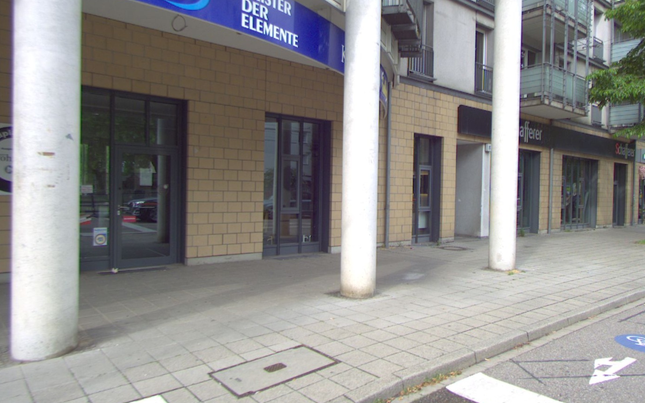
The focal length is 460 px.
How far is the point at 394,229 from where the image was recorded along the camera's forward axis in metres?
12.0

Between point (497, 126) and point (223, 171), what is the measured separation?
5303mm

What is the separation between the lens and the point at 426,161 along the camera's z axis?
13.9 m

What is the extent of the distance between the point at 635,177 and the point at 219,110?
72.4 ft

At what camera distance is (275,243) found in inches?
405

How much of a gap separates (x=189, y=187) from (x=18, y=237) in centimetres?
473

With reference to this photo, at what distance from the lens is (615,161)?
2089 cm

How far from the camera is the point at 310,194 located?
12.7m

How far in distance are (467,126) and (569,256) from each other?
15.0 feet

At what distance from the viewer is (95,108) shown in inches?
390

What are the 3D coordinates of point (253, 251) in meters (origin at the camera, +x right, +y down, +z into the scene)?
(-1.40, 0.99, 9.53)

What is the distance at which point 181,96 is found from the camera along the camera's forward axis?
27.9ft

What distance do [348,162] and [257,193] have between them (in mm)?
3649

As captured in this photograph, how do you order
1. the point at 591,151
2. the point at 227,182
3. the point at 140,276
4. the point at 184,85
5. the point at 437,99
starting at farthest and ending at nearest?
the point at 591,151
the point at 437,99
the point at 227,182
the point at 184,85
the point at 140,276

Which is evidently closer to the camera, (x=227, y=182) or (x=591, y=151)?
(x=227, y=182)

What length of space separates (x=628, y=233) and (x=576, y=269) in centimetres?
1123

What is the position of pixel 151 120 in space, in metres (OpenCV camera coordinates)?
(-3.67, -1.66, 10.14)

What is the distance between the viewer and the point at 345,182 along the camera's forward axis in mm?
6379

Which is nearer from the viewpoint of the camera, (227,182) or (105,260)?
(105,260)

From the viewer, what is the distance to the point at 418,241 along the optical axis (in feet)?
43.3

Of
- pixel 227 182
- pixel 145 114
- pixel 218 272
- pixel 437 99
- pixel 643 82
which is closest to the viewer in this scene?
pixel 218 272

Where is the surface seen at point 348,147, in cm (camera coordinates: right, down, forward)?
(36, -71, 635)

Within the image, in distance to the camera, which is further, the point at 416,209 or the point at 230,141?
the point at 416,209
